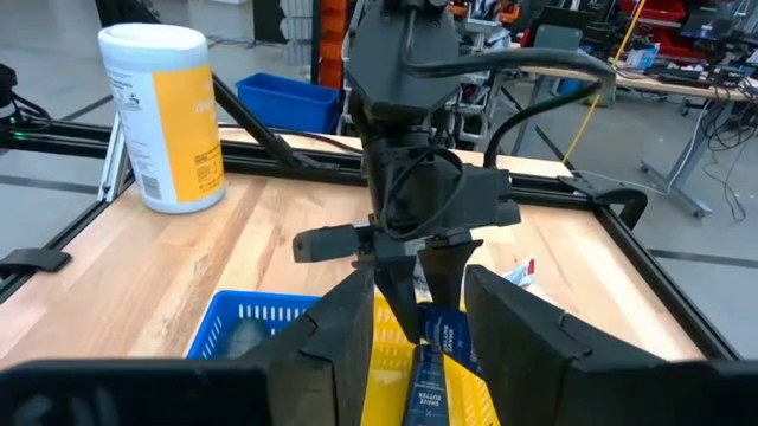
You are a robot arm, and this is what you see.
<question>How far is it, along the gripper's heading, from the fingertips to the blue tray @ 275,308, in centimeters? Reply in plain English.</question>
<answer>Looking down the gripper's axis, the fingertips are behind the blue tray @ 275,308 by 19.3 centimeters.</answer>
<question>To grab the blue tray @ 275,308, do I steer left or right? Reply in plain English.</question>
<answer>Relative to the end effector, the blue tray @ 275,308 falls on the left.</answer>
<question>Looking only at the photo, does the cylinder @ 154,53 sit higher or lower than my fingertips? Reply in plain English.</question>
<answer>The cylinder @ 154,53 is higher in the photo.</answer>
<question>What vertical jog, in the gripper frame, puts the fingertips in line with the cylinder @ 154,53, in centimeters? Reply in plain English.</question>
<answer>In the gripper frame, the vertical correction needed to align with the cylinder @ 154,53 is 7.4 centimeters up.</answer>
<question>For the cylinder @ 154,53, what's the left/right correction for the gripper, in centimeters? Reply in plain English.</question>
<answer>Laterally, the cylinder @ 154,53 lies away from the gripper tips by 24.5 centimeters left.</answer>
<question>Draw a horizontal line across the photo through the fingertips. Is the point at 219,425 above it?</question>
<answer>No.</answer>
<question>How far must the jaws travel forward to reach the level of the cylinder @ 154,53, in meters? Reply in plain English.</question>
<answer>For the fingertips to be even with the cylinder @ 154,53, the arm must advance 0.330 meters.</answer>
